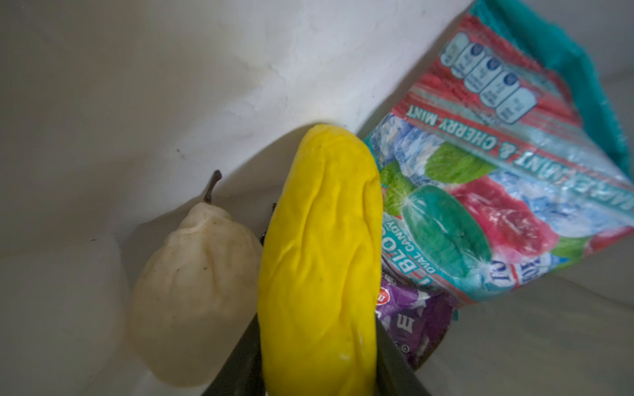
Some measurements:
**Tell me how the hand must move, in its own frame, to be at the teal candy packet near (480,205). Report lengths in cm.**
right by 7.4, up by 4.1, forward by 2.3

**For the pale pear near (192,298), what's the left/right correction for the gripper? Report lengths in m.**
left by 0.056

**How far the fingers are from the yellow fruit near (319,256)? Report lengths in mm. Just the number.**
42

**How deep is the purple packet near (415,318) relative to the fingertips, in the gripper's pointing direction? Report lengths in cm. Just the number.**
2.3

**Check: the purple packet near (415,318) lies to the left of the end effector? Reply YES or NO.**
NO.

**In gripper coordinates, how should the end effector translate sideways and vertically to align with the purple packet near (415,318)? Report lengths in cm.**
right by 6.0, down by 2.8

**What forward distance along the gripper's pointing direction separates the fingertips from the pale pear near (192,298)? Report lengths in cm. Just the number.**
1.2

